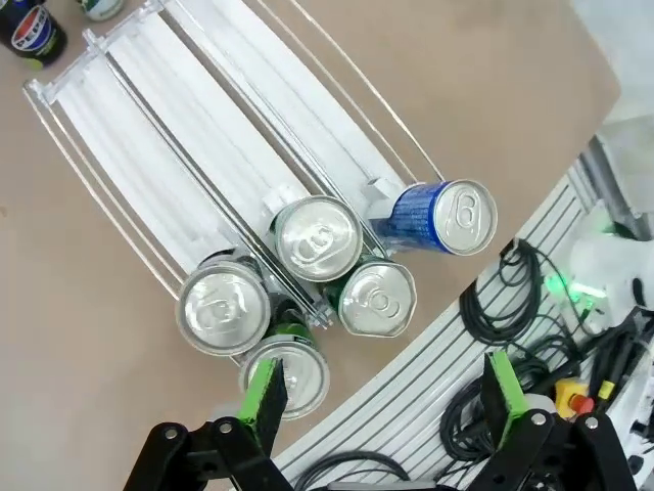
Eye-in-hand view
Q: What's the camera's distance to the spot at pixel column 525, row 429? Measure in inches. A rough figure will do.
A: About 3 in.
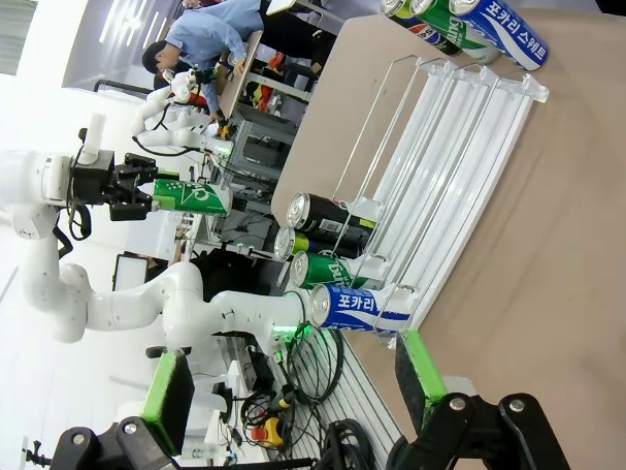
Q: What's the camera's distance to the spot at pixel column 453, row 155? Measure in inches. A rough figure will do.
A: About 19 in.
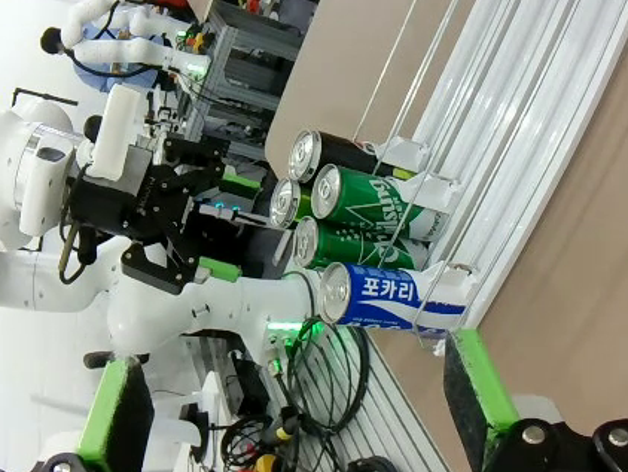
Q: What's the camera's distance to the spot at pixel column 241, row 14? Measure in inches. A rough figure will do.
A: About 105 in.
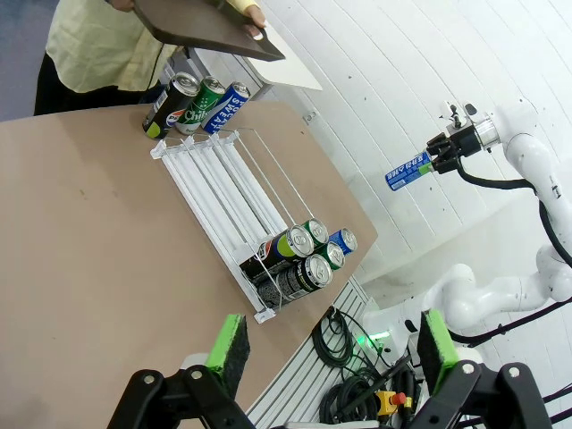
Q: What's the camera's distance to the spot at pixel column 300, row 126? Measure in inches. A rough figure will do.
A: About 44 in.
